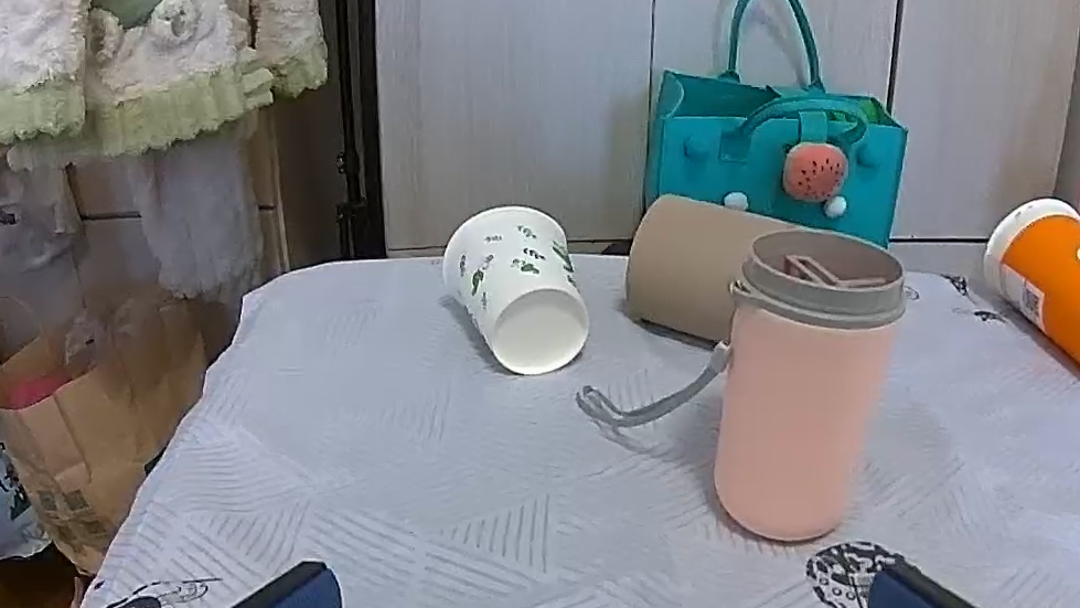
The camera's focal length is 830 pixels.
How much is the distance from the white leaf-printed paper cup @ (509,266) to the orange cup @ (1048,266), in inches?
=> The distance of the white leaf-printed paper cup @ (509,266) from the orange cup @ (1048,266) is about 14.1 in.
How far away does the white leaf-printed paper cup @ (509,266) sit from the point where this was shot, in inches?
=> In camera coordinates, the white leaf-printed paper cup @ (509,266) has a depth of 16.8 in.
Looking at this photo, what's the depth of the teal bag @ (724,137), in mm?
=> The distance between the lens and the teal bag @ (724,137) is 880 mm.
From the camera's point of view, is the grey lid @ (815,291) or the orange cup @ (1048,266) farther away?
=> Ranking the orange cup @ (1048,266) and the grey lid @ (815,291) by depth, the farther comes out as the orange cup.
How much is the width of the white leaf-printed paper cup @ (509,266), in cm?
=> The white leaf-printed paper cup @ (509,266) measures 6.0 cm across.
